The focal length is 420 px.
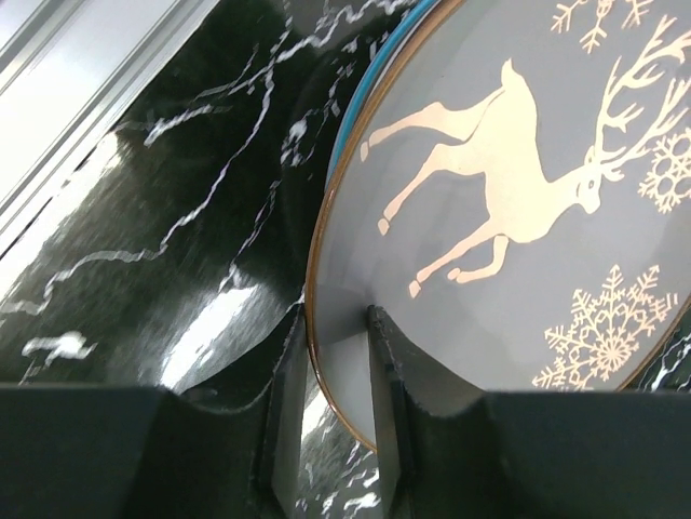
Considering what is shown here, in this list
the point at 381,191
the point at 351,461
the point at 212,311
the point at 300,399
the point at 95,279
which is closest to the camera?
the point at 300,399

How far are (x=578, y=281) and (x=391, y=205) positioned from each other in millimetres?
115

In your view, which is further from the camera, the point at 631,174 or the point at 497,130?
the point at 631,174

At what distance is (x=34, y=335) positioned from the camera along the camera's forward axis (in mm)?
167

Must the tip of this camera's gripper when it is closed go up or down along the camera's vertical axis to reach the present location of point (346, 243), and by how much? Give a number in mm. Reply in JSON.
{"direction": "up", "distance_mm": 25}

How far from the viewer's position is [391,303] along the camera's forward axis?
15.5 cm

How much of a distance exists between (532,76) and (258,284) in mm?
138

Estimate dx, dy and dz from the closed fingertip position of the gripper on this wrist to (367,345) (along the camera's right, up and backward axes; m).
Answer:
(0.010, -0.011, -0.007)

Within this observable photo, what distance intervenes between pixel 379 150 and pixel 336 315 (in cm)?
5.4

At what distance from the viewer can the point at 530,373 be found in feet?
0.675

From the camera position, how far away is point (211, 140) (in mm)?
171

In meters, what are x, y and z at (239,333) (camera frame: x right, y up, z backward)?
(-0.051, -0.033, -0.199)

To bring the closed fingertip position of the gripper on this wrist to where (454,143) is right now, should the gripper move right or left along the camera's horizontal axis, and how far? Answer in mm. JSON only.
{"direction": "right", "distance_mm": 37}

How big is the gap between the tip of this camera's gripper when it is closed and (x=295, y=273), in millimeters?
58

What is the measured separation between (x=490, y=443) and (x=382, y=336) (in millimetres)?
74

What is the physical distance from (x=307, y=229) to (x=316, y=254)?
0.074 metres

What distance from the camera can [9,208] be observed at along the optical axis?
0.154m

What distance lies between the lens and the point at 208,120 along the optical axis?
16.9 centimetres

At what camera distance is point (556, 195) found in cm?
17.1

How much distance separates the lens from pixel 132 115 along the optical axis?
0.521 ft

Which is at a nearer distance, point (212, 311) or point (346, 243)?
point (346, 243)

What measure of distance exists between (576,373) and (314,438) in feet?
0.467

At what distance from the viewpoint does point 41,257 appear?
0.161 metres

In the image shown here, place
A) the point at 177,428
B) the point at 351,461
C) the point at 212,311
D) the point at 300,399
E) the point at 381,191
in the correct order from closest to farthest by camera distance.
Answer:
the point at 177,428
the point at 300,399
the point at 381,191
the point at 212,311
the point at 351,461

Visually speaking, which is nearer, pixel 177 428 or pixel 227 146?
pixel 177 428

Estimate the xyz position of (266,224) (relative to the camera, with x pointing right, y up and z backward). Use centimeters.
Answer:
(-3.6, 1.8, -18.9)

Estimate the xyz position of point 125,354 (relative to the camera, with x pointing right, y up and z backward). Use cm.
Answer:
(-9.7, -4.0, -18.2)
